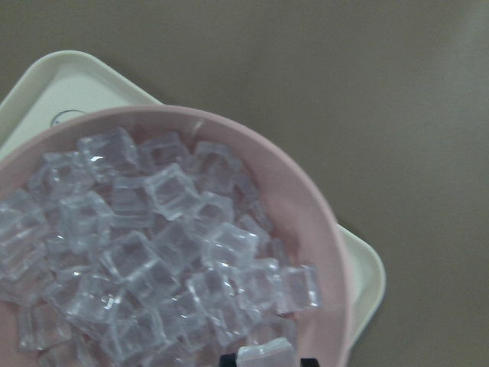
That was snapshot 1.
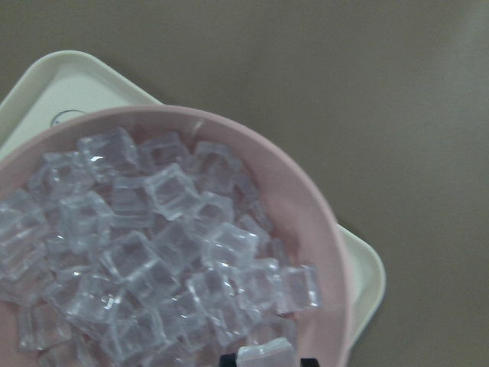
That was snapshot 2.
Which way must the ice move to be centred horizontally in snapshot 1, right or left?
right
